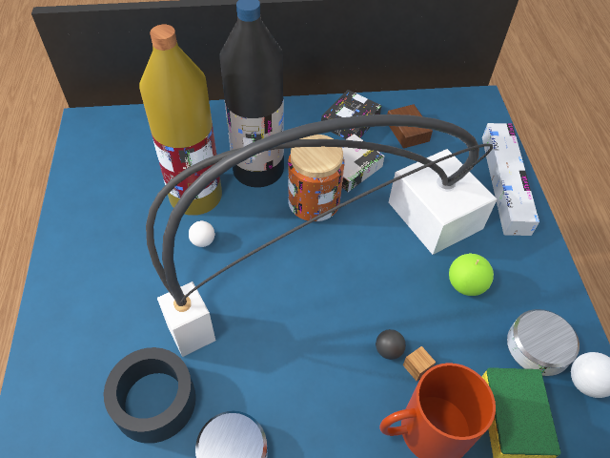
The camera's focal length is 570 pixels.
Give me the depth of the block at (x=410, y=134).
99.9 centimeters

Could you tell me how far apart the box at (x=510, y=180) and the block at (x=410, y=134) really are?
18.3 centimeters

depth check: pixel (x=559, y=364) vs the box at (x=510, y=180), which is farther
the box at (x=510, y=180)

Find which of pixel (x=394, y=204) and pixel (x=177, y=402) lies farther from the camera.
pixel (x=394, y=204)

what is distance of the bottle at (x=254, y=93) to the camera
79.6 centimeters

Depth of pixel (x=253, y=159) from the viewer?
90.4 centimeters

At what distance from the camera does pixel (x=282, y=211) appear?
93.0 centimeters

